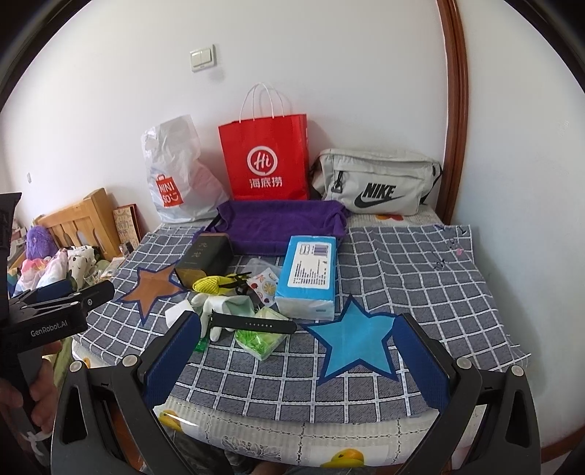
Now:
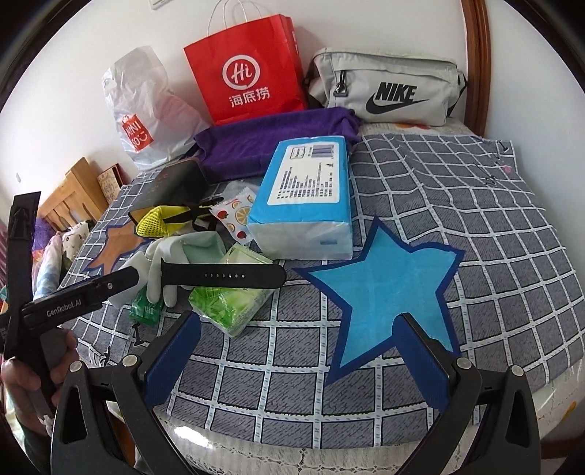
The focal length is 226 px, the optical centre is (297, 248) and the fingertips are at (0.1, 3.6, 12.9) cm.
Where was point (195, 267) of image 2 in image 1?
[238, 318]
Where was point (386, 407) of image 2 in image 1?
[350, 399]
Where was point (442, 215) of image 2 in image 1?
[394, 294]
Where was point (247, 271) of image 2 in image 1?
[273, 323]
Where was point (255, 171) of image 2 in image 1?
[271, 252]
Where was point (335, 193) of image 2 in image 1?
[327, 283]
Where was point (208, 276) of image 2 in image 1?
[248, 324]
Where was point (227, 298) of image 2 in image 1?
[261, 338]
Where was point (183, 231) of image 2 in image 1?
[229, 293]
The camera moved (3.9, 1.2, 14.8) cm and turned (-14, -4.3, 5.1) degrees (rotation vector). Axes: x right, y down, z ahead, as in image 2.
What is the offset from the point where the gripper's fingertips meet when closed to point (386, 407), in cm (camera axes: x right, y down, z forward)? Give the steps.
In image 1: (350, 399)
Lens distortion: too large to triangulate
Depth ≈ 12.1 cm
Right of the camera ≈ 6.3 cm
Down from the camera ≈ 11.2 cm
From the fingertips = (right, down, depth) - fingertips = (6.3, 11.2, 12.1) - (0.1, 3.6, 12.9) = (6.2, 7.6, -0.8) cm
Between the fingers? no
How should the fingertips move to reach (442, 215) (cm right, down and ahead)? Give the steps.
In image 1: (394, 294)
Lens distortion: too large to triangulate
Depth ≈ 20.8 cm
Right of the camera ≈ 15.9 cm
Down from the camera ≈ -3.7 cm
From the fingertips = (right, down, depth) - fingertips = (15.9, -3.7, 20.8) - (0.1, 3.6, 12.9) = (15.8, -7.3, 7.9) cm
Between the fingers? no
